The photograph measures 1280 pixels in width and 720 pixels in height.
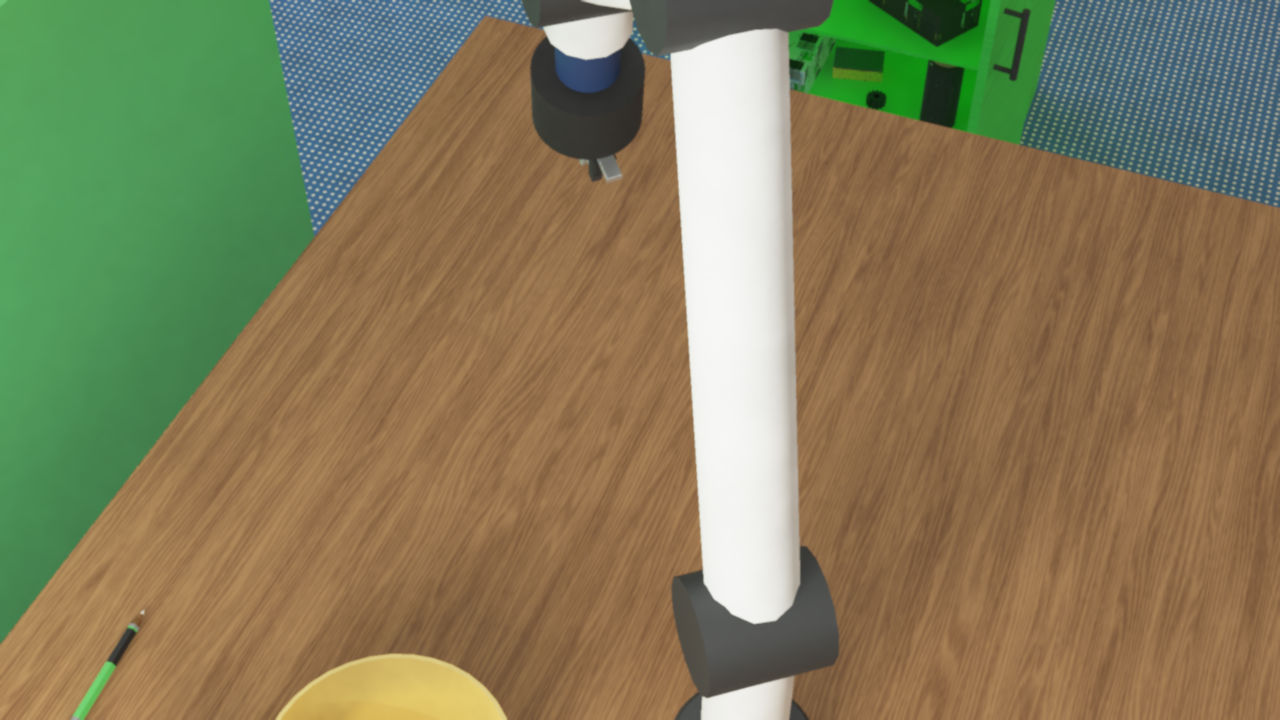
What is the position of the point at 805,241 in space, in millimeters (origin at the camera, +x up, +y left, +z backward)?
(112, -157, -1602)

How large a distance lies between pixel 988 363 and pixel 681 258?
301mm

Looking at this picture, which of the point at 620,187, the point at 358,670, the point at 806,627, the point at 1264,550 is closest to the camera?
the point at 806,627

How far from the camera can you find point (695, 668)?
1085 mm

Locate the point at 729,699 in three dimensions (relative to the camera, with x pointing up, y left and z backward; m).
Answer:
(-0.223, -0.059, -1.109)

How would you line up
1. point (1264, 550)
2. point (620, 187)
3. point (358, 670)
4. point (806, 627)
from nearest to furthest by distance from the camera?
point (806, 627), point (358, 670), point (1264, 550), point (620, 187)

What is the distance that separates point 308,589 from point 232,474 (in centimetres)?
14.0

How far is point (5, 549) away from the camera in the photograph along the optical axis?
1.774m

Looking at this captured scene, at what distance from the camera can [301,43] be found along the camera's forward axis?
9.987 feet

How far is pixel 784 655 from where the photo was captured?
1057 millimetres

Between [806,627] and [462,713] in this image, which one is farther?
[462,713]

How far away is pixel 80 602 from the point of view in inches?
52.02

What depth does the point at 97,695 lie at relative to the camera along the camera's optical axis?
125.8 centimetres

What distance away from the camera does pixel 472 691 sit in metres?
1.172

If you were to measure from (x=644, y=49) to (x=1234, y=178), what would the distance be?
3.403ft

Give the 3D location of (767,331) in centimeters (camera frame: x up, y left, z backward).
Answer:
(1.6, -7.0, -93.2)

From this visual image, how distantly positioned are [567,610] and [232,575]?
0.269 metres

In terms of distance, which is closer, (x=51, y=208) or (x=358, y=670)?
(x=358, y=670)

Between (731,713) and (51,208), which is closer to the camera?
(731,713)

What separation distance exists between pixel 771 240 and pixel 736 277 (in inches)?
1.08

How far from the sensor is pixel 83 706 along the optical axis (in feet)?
4.095

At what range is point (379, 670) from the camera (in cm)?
118.4

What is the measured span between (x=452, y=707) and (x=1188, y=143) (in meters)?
2.055
